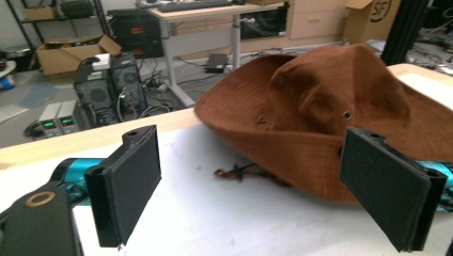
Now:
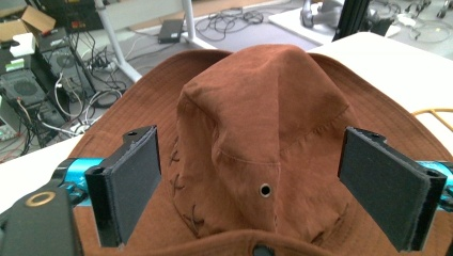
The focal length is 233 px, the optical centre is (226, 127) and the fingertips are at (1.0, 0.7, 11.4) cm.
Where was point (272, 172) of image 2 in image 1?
[351, 106]
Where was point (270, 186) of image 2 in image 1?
[350, 113]
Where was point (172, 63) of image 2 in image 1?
[255, 63]
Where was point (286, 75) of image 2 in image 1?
[356, 60]
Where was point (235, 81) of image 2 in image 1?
[323, 59]
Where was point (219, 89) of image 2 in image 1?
[312, 63]
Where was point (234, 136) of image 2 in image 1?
[326, 85]
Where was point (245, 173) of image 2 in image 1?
[334, 105]
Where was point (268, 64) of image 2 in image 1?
[345, 51]
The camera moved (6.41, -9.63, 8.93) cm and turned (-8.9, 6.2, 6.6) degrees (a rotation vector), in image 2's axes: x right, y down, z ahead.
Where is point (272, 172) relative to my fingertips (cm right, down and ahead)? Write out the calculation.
In image 1: (351, 106)
Lens distortion: small
Without the rotation = (351, 106) rotated by (8.9, -6.2, -6.6) degrees = (318, 58)
Shift in y = 58 − 172 = -114 px
Pixels from centre = 58 − 127 = -69 px
Depth = (focal length × move down − pixels from centre × move ahead) ÷ shift = (233 × (-9.63) − (-69) × 8.93) ÷ (-114) = (-2243.79 − (-616.17)) ÷ (-114) = -1627.62 ÷ (-114) = 14.3 cm
Right of the camera = (x − centre x) × depth ÷ focal length = (272 − 226) × 14.3 ÷ 233 = 2.8 cm
Down from the camera = (y − centre y) × depth ÷ focal length = (172 − 127) × 14.3 ÷ 233 = 2.8 cm
From the fingertips = (right, down, depth) − fingertips = (2.8, 2.8, 14.3) − (1.0, 0.7, 11.4) = (1.8, 2.1, 2.9) cm
If I closed now, would that point be between the fingertips? no
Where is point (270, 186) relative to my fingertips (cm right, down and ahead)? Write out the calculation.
In image 1: (350, 113)
Lens distortion: small
Without the rotation = (350, 113) rotated by (8.9, -6.2, -6.6) degrees = (318, 65)
Shift in y = 65 − 186 = -121 px
Pixels from centre = 65 − 127 = -62 px
Depth = (focal length × move down − pixels from centre × move ahead) ÷ shift = (233 × (-9.63) − (-62) × 8.93) ÷ (-121) = (-2243.79 − (-553.66)) ÷ (-121) = -1690.13 ÷ (-121) = 14.0 cm
Right of the camera = (x − centre x) × depth ÷ focal length = (270 − 226) × 14.0 ÷ 233 = 2.6 cm
Down from the camera = (y − centre y) × depth ÷ focal length = (186 − 127) × 14.0 ÷ 233 = 3.5 cm
From the fingertips = (right, down, depth) − fingertips = (2.6, 3.5, 14.0) − (1.0, 0.7, 11.4) = (1.6, 2.8, 2.6) cm
If I closed now, would that point be between the fingertips? no
